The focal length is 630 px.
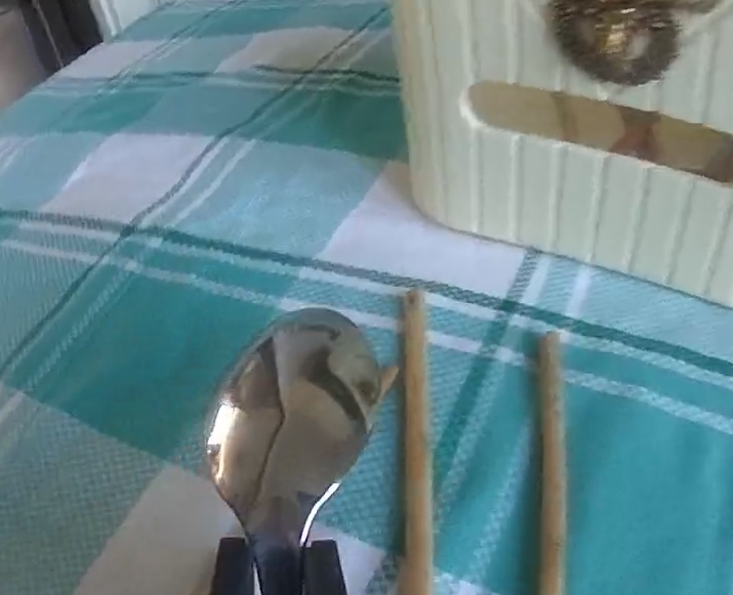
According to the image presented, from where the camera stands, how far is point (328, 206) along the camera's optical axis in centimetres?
27.0

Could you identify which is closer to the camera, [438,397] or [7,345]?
[438,397]

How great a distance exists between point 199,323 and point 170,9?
1.595 feet

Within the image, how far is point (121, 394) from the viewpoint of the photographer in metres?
0.20

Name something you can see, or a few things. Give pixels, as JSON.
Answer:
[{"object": "shiny stainless-steel spoon", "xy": [295, 398]}]

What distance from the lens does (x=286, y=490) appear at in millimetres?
117

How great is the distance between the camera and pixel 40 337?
0.23 metres

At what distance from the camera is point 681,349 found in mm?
193

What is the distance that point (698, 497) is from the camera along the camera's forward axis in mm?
154

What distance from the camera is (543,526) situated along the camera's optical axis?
0.15 meters

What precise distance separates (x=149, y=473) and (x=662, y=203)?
7.39 inches

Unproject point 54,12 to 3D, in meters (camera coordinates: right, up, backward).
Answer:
(-0.419, 0.424, -0.753)

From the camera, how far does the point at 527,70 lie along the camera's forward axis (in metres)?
0.19

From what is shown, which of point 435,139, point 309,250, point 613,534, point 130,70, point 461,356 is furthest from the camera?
point 130,70

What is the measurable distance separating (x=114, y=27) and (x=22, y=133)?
439 millimetres

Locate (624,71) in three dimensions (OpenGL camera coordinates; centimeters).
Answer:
(7.8, 6.9, -16.9)

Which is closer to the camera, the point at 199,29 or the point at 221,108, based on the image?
the point at 221,108

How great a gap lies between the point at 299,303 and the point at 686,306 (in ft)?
0.47
